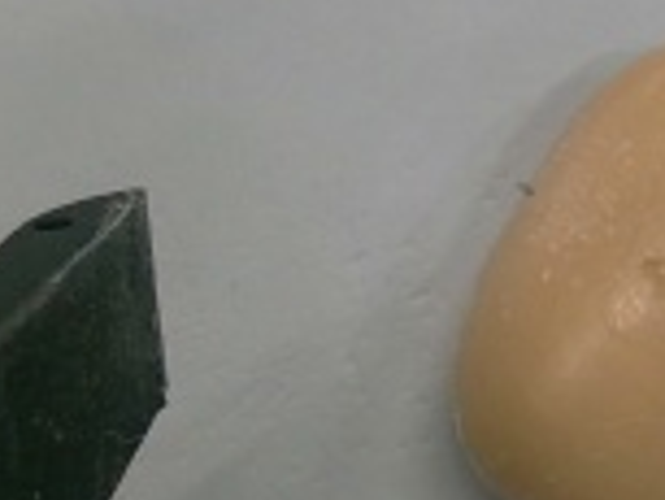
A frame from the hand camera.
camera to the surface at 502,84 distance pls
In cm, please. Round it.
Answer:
18 cm
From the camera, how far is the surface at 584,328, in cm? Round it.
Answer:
13 cm
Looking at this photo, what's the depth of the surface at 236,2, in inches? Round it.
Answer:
7 in
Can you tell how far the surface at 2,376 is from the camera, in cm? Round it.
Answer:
8 cm
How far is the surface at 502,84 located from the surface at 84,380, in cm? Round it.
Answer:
11 cm
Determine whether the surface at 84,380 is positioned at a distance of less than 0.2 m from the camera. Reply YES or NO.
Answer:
YES
